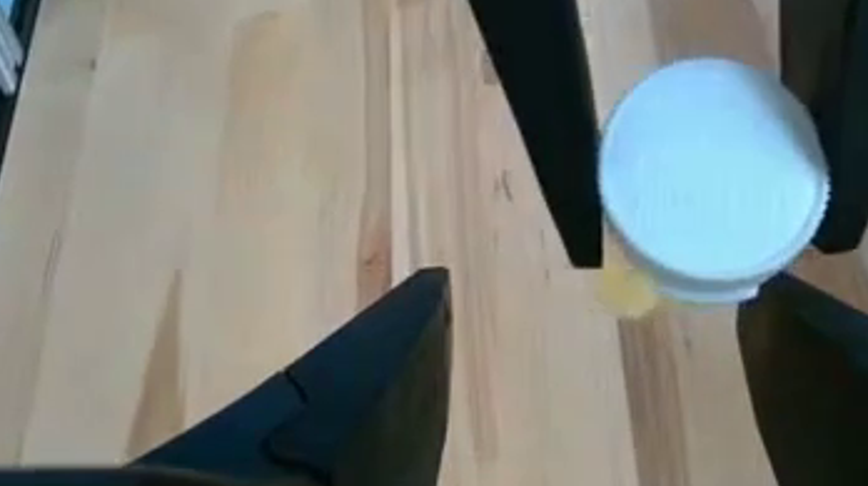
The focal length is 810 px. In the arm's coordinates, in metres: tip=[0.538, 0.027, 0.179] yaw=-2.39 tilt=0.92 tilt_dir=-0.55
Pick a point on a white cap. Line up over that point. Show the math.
White cap: pixel (709, 168)
Going straight down, the gripper lands at: (608, 296)
Gap right in the picture ≈ 0.017 m
Gap up in the picture ≈ 0.009 m
Picture right, in the arm's axes = (cos(yaw), sin(yaw)) = (cos(-2.39), sin(-2.39)) = (-0.731, -0.683)
Picture up, in the arm's axes = (-sin(yaw), cos(yaw)) = (0.683, -0.731)
Move = gap right × picture right + gap up × picture up = 0.017 × (-0.731, -0.683) + 0.009 × (0.683, -0.731) = (-0.006, -0.018) m
New position = tip + move = (0.538, 0.027) + (-0.006, -0.018) = (0.532, 0.009) m
Distance to move = √((-0.006)² + (-0.018)²) = 0.019 m
Lined up before moving (within 0.02 m)? 0.019 < 0.02, so yes
